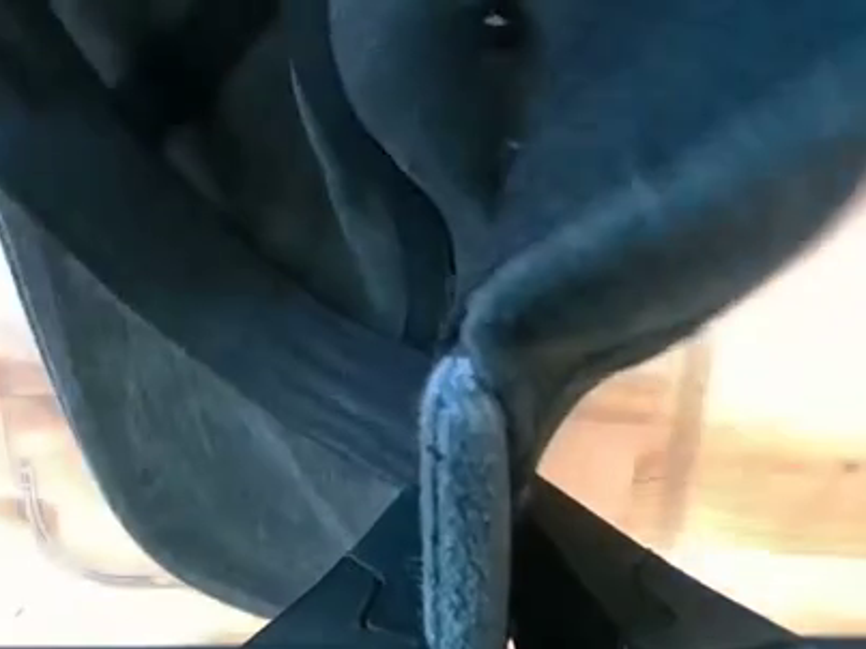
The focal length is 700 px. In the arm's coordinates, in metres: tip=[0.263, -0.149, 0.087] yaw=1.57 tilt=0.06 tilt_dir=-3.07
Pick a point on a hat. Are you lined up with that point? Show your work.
Hat: at (276, 237)
Going straight down, the gripper lands at: (464, 354)
Gap right in the image ≈ -0.050 m
Gap up in the image ≈ 0.034 m
Image right, in the arm's axes = (cos(yaw), sin(yaw)) = (cos(1.57), sin(1.57)) = (0.001, 1.000)
Image up, in the arm's axes = (-sin(yaw), cos(yaw)) = (-1.000, 0.001)
Move = gap right · image right + gap up · image up = -0.050 · (0.001, 1.000) + 0.034 · (-1.000, 0.001) = (-0.034, -0.050) m
Target = tip + move = (0.263, -0.149) + (-0.034, -0.050) = (0.229, -0.199) m
Length of the move = √((-0.034)² + (-0.050)²) = 0.060 m
Lined up (within 0.02 m)? 0.060 ≥ 0.02, so no
